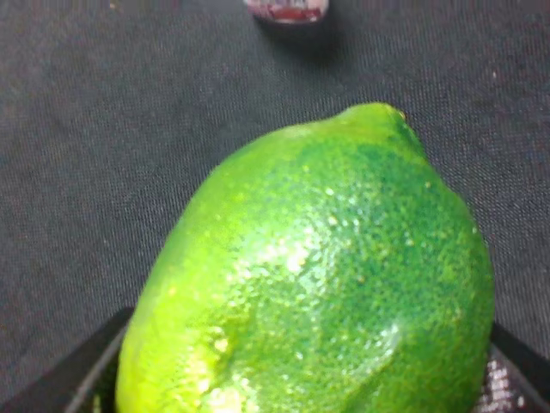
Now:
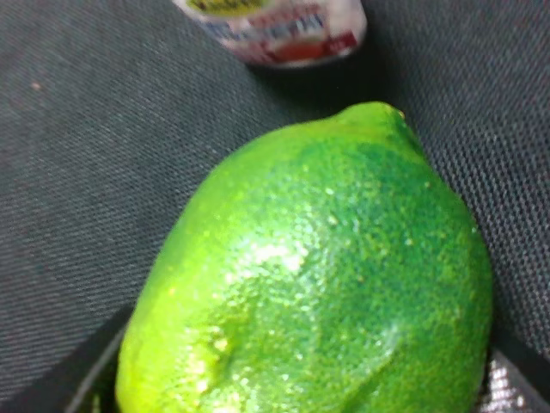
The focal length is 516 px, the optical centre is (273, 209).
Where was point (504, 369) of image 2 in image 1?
moved
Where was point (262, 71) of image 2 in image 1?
[263, 22]
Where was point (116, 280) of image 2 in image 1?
[153, 139]
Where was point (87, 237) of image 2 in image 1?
[136, 109]
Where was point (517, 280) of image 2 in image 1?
hidden
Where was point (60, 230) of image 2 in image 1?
[118, 102]
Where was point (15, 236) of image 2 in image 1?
[86, 102]
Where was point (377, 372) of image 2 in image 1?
moved
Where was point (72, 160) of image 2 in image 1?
[131, 58]
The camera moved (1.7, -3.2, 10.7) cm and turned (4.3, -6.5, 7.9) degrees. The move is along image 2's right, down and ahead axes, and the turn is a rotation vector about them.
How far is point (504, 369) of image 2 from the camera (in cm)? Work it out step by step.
Match in image 1: it moved, so can't triangulate
Depth ≈ 10.4 cm
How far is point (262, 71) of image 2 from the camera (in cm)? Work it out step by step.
Match in image 1: (263, 22)
Lens distortion: small
Corrected for the turn = (263, 22) rotated by (-4.3, 6.5, -7.9) degrees = (299, 63)
Parallax in x = 299 − 262 = 37 px
Pixels from centre = 299 − 273 = 26 px
Depth = (focal length × move right − pixels from centre × move ahead) / parallax = (516 × 1.7 − 26 × 10.7) / 37 = (877.2 − 278.2) / 37 = 599 / 37 = 16.2 cm
